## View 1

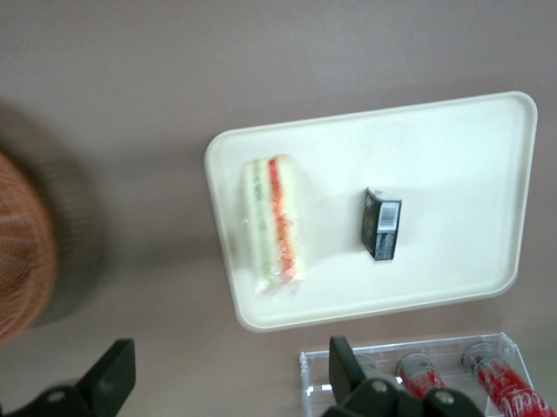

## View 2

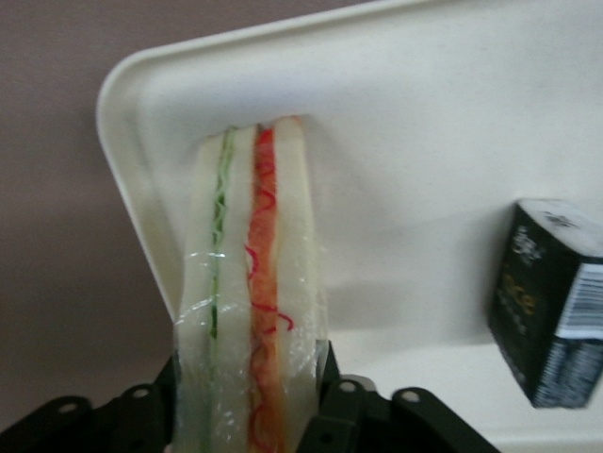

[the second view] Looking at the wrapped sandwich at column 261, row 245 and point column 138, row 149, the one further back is point column 138, row 149.
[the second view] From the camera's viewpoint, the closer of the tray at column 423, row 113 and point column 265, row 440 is point column 265, row 440.
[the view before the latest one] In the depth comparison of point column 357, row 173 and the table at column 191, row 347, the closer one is point column 357, row 173.
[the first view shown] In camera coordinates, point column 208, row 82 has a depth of 0.360 meters.
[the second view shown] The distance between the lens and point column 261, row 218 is 0.140 meters.
